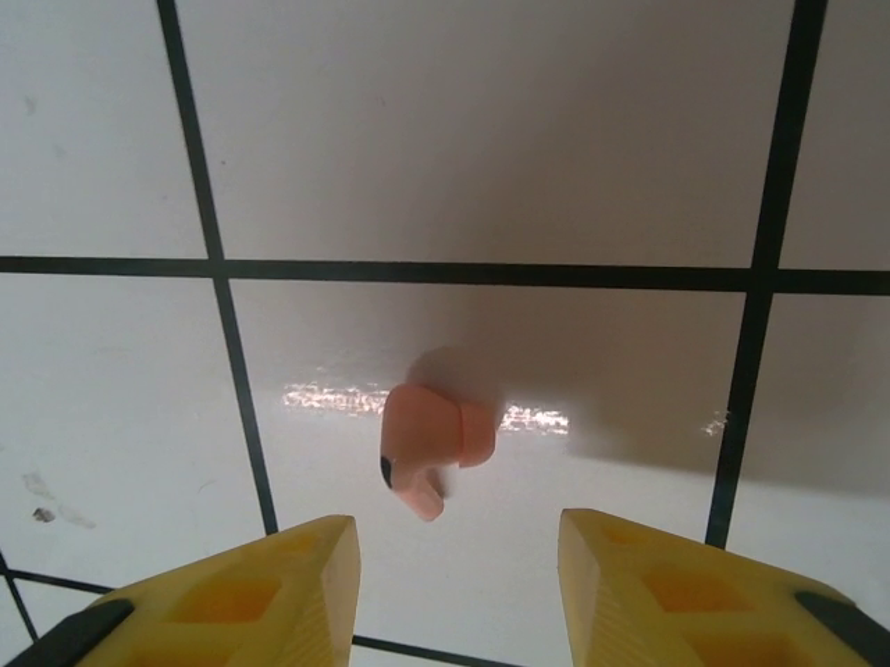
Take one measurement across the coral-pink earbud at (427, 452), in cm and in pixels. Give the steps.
Physical span ~ 1.8 cm
Edges: (382, 440), (474, 465)
Apparent span = sqrt((474 - 382)**2 + (465 - 440)**2) = 95 px
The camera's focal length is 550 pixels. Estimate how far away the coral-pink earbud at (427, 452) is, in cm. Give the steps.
Distance from the camera = focal length * physical span / apparent span = 550 * 1.8 / 95 = 10.4 cm
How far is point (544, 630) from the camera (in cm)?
12.7
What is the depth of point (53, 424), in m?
0.14
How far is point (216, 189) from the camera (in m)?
0.10
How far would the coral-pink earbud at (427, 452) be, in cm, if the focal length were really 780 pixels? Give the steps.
Distance from the camera = focal length * physical span / apparent span = 780 * 1.8 / 95 = 14.8 cm
